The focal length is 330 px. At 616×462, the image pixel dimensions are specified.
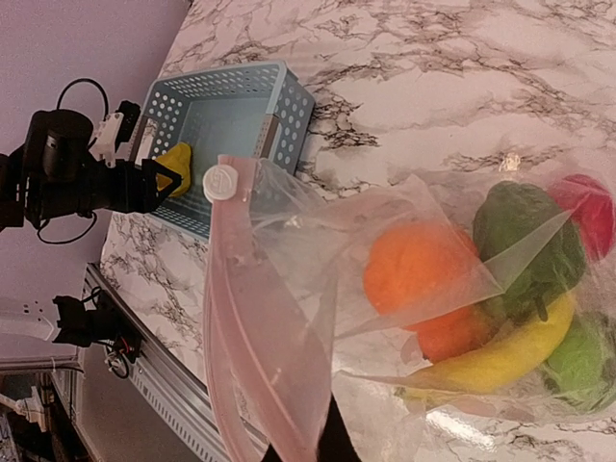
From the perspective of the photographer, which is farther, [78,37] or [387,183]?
[78,37]

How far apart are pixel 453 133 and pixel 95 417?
3.171ft

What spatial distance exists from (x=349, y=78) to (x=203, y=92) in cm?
24.2

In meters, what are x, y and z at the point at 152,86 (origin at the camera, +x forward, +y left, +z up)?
(0.471, 0.241, 0.232)

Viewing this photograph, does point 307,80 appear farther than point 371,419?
Yes

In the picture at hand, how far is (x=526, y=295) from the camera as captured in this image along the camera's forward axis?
210 mm

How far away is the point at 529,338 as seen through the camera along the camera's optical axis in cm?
19.4

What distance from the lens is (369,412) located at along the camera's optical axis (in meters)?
0.30

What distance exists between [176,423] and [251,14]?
711 mm

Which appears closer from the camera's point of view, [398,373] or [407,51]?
[398,373]

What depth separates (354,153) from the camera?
356 millimetres

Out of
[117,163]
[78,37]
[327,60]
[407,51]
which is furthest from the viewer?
[78,37]

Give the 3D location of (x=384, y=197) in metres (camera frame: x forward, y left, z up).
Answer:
(0.326, -0.085, 0.031)

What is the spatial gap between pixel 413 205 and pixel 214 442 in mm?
432

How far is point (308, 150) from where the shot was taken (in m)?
0.39

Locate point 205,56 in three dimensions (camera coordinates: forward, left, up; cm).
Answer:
(54.4, 17.6, 32.0)

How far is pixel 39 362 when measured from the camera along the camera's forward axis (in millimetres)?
633

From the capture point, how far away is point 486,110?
280mm

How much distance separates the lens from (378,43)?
13.92 inches

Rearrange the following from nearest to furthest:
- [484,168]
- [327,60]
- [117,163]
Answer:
[484,168], [117,163], [327,60]

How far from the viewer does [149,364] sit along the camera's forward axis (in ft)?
1.71

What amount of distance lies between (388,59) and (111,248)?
645 millimetres

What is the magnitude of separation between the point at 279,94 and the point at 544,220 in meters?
0.28
